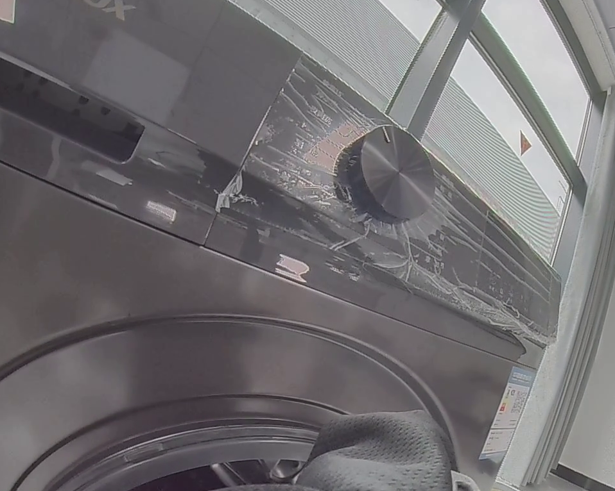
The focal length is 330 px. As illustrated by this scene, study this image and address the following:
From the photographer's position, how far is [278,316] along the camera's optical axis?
0.619ft

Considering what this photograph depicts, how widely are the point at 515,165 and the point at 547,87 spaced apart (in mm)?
606

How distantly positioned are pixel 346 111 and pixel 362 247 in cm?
8.4

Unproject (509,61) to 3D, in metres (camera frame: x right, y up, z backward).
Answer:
(0.859, 0.919, -1.286)

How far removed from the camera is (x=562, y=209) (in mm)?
1689

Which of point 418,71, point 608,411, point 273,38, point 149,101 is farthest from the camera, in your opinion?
point 608,411

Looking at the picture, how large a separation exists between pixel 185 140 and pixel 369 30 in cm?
119.7

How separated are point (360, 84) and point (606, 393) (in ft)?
7.605

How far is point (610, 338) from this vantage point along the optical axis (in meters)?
1.523

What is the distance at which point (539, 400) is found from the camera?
1.379 m

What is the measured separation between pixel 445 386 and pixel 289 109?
0.234 metres

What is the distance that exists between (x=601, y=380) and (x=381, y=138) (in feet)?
7.978

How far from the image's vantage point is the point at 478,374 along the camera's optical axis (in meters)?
0.260

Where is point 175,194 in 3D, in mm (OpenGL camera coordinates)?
(-62, 24, -162)

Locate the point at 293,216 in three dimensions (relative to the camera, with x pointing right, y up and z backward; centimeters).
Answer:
(-0.7, 1.5, -18.2)

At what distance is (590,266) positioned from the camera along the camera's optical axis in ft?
4.679

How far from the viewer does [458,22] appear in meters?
1.074

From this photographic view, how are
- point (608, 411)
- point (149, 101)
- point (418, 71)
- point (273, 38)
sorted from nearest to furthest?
1. point (149, 101)
2. point (273, 38)
3. point (418, 71)
4. point (608, 411)

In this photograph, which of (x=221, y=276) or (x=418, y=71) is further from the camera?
(x=418, y=71)

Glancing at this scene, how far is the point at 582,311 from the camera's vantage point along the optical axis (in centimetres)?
140.9

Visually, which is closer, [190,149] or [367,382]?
[190,149]

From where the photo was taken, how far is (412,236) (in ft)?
0.696
